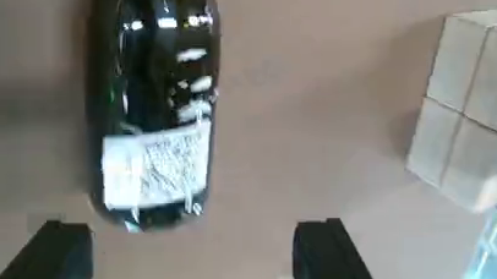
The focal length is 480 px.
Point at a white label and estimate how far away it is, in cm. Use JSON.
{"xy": [153, 168], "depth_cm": 28.2}
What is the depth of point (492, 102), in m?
0.48
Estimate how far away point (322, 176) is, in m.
0.51
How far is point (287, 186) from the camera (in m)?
0.49
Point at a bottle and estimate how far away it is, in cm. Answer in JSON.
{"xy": [153, 27], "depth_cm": 26.1}
